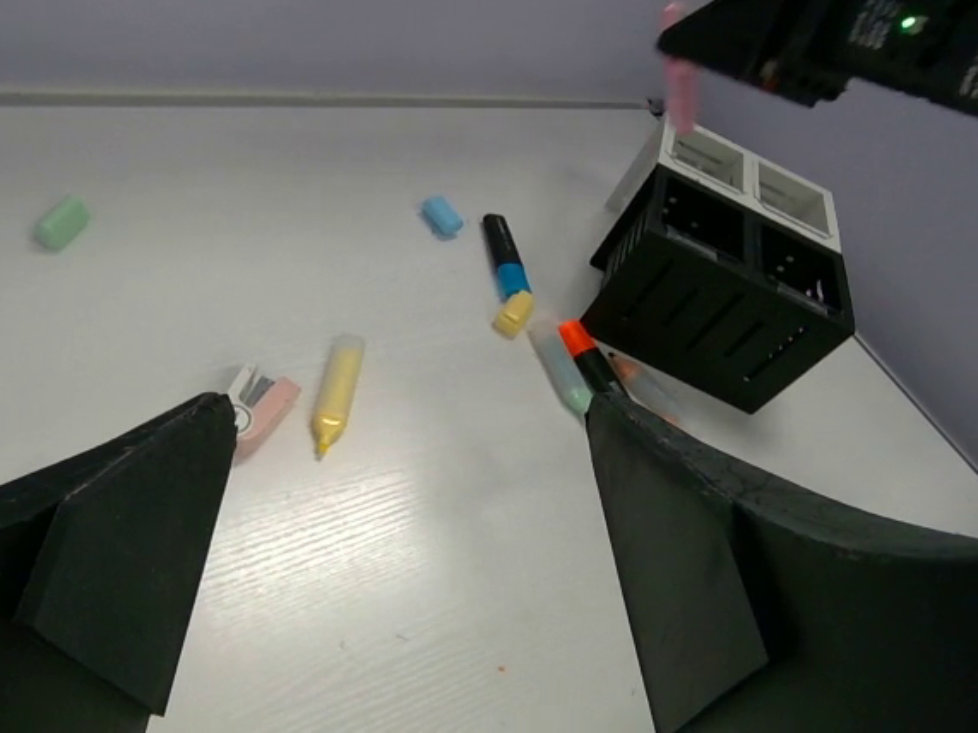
Query: Width of the black box at [716, 295] greater than 40 centimeters? Return a boolean.
Result: False
Query: In this picture, how far from the camera is the black box at [716, 295] in centimetres? Leave out the unit.
Result: 54.6
Query: Estimate the camera's range to the yellow marker at [345, 365]. (Unit: centimetres) Leave out the unit.
Result: 49.9
